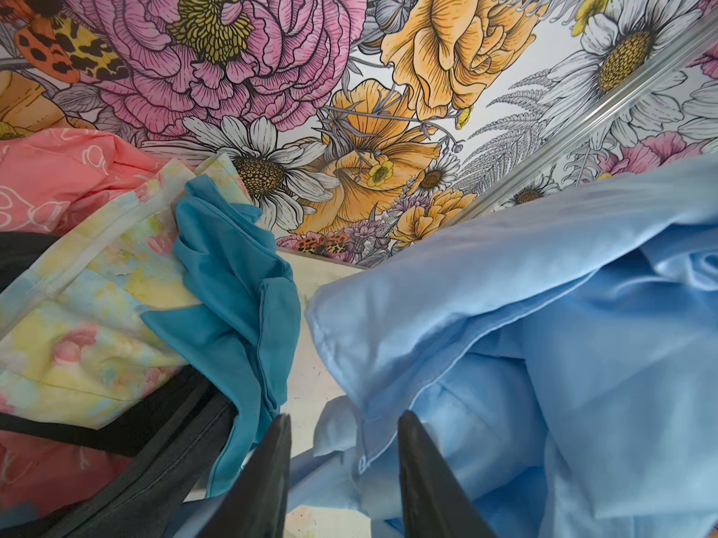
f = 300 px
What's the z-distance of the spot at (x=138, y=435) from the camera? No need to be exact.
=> 0.28 m, roughly.
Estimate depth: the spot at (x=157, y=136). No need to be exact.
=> Around 0.41 m.
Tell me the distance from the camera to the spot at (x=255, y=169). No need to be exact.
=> Somewhere near 0.51 m.
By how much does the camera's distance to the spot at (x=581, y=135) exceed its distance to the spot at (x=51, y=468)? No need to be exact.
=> My estimate is 0.46 m.
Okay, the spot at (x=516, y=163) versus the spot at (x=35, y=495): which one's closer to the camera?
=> The spot at (x=35, y=495).
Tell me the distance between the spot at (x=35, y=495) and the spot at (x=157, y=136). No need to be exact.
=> 0.39 m or so.
